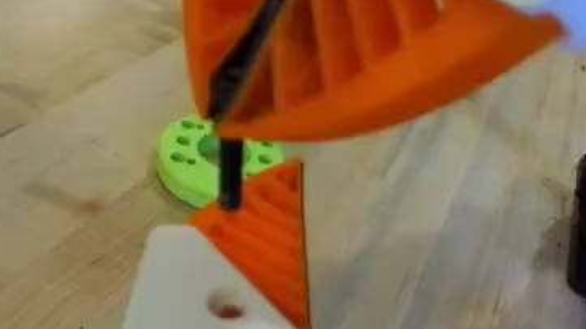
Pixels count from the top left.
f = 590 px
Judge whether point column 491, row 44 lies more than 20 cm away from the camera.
no
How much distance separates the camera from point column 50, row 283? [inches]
12.4
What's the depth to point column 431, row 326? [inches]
14.2
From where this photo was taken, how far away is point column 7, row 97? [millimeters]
418
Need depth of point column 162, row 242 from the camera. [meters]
0.137
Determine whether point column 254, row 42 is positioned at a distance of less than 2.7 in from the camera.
no
